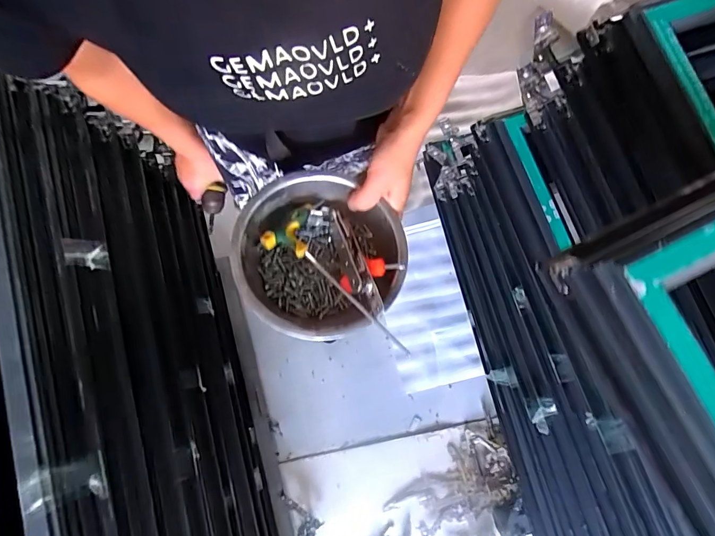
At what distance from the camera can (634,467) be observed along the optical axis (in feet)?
1.988

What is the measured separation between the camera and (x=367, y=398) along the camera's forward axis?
54.35 inches

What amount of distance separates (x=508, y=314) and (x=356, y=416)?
0.699m

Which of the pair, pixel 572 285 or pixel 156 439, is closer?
pixel 572 285

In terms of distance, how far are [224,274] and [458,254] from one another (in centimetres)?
77.3

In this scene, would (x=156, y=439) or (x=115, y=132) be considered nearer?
(x=156, y=439)

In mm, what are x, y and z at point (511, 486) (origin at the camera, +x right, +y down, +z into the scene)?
(469, 662, 1229)

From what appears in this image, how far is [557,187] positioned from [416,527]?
113.1 centimetres

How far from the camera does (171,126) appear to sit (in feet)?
1.896

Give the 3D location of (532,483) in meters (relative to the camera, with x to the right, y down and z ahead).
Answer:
(0.441, 0.542, 1.016)

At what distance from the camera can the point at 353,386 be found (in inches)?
54.69

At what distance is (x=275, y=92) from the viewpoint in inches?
11.95

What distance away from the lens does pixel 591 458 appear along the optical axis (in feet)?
2.339

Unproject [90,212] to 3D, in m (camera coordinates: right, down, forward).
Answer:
(-0.445, -0.093, 0.750)

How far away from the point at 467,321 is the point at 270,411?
70.5 cm

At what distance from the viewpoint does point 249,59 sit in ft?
0.886

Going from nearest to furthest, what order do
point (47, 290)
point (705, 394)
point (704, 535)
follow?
1. point (705, 394)
2. point (704, 535)
3. point (47, 290)

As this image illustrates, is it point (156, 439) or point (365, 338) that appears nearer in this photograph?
point (156, 439)

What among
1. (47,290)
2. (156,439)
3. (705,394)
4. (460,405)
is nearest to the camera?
(705,394)

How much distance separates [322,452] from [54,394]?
91.8cm

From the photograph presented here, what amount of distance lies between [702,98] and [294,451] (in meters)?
1.347

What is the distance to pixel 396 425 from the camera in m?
1.368

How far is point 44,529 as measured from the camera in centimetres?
54.8
